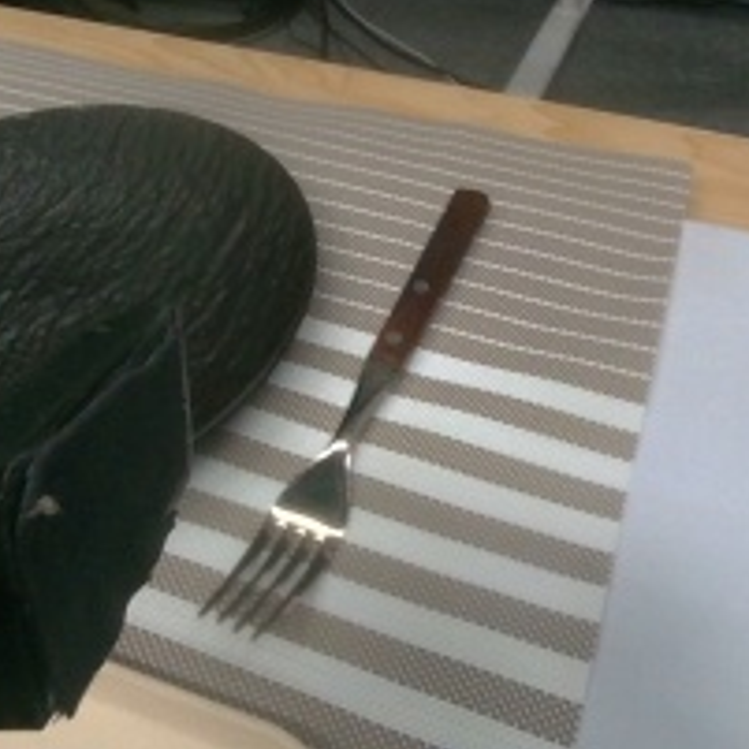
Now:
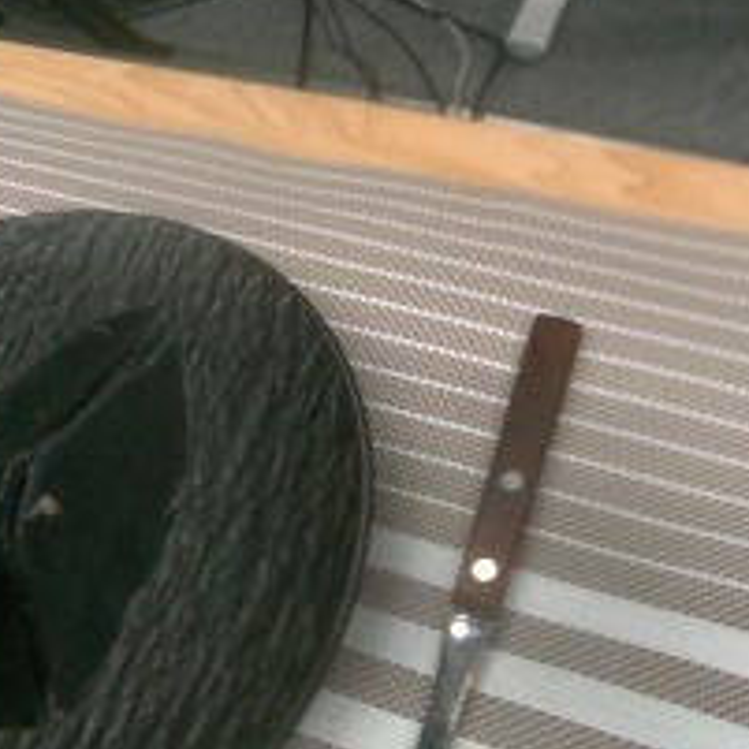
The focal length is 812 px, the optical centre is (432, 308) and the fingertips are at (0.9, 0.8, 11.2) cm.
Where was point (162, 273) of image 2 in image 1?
[171, 151]
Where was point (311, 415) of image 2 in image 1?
[274, 235]
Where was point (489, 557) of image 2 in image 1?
[397, 331]
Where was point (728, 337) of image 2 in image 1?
[604, 215]
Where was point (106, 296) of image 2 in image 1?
[127, 164]
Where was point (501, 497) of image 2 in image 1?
[412, 298]
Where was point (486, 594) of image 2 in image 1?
[392, 355]
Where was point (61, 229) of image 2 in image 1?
[97, 118]
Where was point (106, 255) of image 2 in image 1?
[129, 137]
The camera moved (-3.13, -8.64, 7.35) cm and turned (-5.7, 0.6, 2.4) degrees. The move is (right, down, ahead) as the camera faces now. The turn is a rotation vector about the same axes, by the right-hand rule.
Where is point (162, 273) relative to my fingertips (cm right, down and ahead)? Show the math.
In image 1: (171, 151)
Lens distortion: small
Without the rotation = (171, 151) rotated by (5.7, -0.6, -2.4) degrees = (147, 76)
Disparity in y = 76 - 273 = -197 px
Pixels from centre = 76 - 308 = -232 px
Depth = (focal length * move down - pixels from centre * move ahead) / disparity = (812 * (-8.64) - (-232) * 7.35) / (-197) = (-7015.68 - (-1705.2)) / (-197) = -5310.48 / (-197) = 27.0 cm
Right of the camera = (x - centre x) * depth / focal length = (162 - 432) * 27.0 / 812 = -9.0 cm
Down from the camera = (y - centre y) * depth / focal length = (273 - 308) * 27.0 / 812 = -1.2 cm
From the fingertips = (right, down, depth) - fingertips = (-9.0, -1.2, 27.0) - (0.9, 0.8, 11.2) = (-9.9, -2.0, 15.8) cm
Would the fingertips close on that exact spot? no
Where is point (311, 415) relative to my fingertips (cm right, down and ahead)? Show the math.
In image 1: (274, 235)
Lens distortion: small
Without the rotation = (274, 235) rotated by (5.7, -0.6, -2.4) degrees = (258, 159)
Disparity in y = 159 - 415 = -256 px
Pixels from centre = 159 - 308 = -149 px
Depth = (focal length * move down - pixels from centre * move ahead) / disparity = (812 * (-8.64) - (-149) * 7.35) / (-256) = (-7015.68 - (-1095.15)) / (-256) = -5920.53 / (-256) = 23.1 cm
Right of the camera = (x - centre x) * depth / focal length = (311 - 432) * 23.1 / 812 = -3.4 cm
Down from the camera = (y - centre y) * depth / focal length = (415 - 308) * 23.1 / 812 = 3.0 cm
From the fingertips = (right, down, depth) - fingertips = (-3.4, 3.0, 23.1) - (0.9, 0.8, 11.2) = (-4.3, 2.2, 11.9) cm
Would the fingertips close on that exact spot? no
